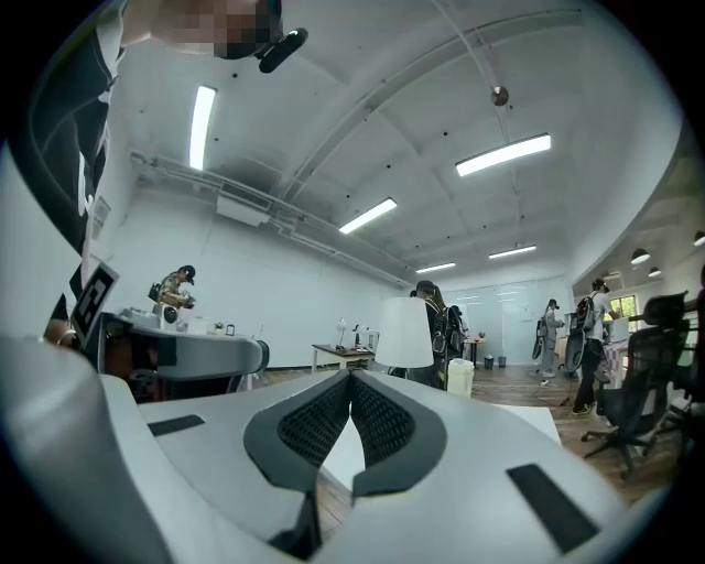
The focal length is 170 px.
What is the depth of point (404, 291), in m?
6.218
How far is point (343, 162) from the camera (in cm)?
238.8
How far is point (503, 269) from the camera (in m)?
3.942
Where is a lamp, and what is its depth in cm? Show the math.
Pixel: (404, 332)
Edges: (403, 297), (403, 367)
Apparent size = 367 − 297 = 70 px
Real size ≈ 16.7 cm
Distance = focal length × real size / apparent size = 170 × 16.7 / 70 = 40.6 cm
